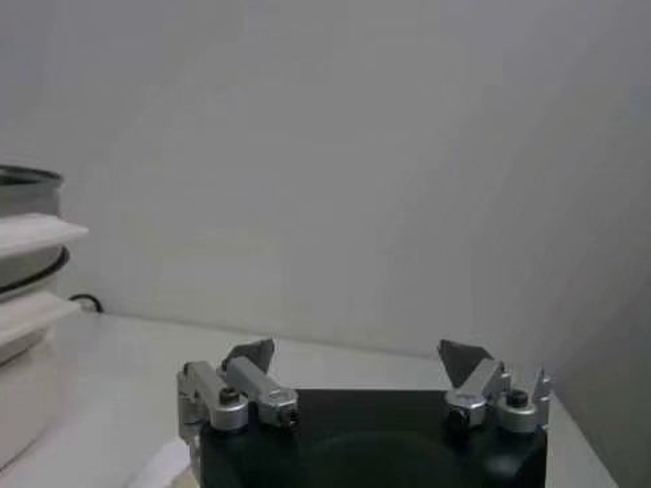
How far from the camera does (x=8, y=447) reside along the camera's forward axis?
33.2 cm

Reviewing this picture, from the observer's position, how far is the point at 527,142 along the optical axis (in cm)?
51.8

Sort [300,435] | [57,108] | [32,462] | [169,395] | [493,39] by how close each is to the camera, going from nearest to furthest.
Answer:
[300,435], [32,462], [169,395], [493,39], [57,108]

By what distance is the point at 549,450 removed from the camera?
0.403 meters

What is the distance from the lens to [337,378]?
20.21 inches

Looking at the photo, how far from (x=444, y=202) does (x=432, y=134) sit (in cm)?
8.4

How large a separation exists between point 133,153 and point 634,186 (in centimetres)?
64.2

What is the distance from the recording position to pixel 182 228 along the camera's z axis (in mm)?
612

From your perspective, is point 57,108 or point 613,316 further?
point 57,108

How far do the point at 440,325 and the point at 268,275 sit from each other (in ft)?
0.796

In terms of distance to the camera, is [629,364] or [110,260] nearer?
[629,364]

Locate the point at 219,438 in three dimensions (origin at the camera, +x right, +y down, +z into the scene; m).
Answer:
(-0.033, 0.061, 0.138)

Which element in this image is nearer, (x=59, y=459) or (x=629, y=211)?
(x=59, y=459)

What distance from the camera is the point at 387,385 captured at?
50.4 centimetres

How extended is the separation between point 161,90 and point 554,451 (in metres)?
0.615

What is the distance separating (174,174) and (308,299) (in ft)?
0.814

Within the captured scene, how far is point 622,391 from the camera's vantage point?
0.569 metres

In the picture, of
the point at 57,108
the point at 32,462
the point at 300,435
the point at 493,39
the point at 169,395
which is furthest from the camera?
the point at 57,108

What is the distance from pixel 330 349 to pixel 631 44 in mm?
508

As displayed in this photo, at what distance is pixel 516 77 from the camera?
0.506 meters

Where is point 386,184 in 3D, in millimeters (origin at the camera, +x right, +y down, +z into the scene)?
(77, -74, 555)

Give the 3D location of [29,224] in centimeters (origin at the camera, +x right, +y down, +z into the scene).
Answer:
(-19.9, -1.3, 30.0)

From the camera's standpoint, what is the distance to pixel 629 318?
54.7 centimetres
